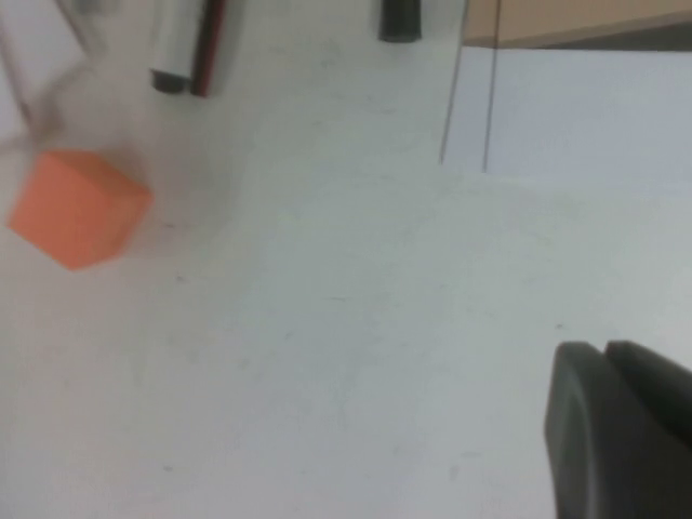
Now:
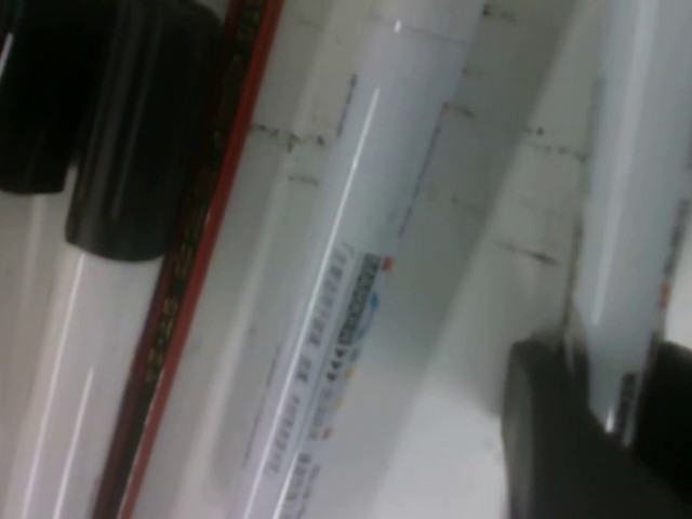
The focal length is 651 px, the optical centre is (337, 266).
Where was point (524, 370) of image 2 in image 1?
on the gripper
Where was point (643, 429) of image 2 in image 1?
on the gripper
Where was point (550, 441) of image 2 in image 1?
on the gripper
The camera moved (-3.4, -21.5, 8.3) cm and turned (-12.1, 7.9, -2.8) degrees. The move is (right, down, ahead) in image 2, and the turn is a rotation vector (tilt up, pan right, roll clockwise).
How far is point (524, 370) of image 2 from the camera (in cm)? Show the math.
In image 1: it moves with the camera, so can't triangulate
Estimated depth ≈ 10.0 cm
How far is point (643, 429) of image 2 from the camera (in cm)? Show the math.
In image 1: it moves with the camera, so can't triangulate
Estimated depth ≈ 10.9 cm
